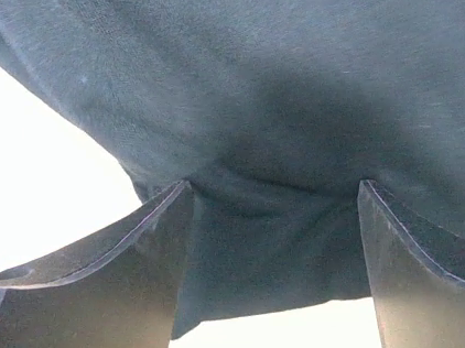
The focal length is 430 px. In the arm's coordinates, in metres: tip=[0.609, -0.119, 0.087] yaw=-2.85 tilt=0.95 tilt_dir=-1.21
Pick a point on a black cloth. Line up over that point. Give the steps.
Black cloth: pixel (272, 37)
Spot straight below the gripper: (279, 189)
Gap right in the picture ≈ 0.003 m
Gap up in the picture ≈ 0.048 m
Picture right, in the arm's axes = (cos(yaw), sin(yaw)) = (cos(-2.85), sin(-2.85)) = (-0.958, -0.287)
Picture up, in the arm's axes = (-sin(yaw), cos(yaw)) = (0.287, -0.958)
Move = gap right * picture right + gap up * picture up = 0.003 * (-0.958, -0.287) + 0.048 * (0.287, -0.958) = (0.011, -0.047) m
Goal = tip + move = (0.609, -0.119) + (0.011, -0.047) = (0.620, -0.166) m
Length of the move = sqrt(0.011^2 + (-0.047)^2) = 0.048 m
Already lined up (within 0.02 m)? 0.048 >= 0.02, so no
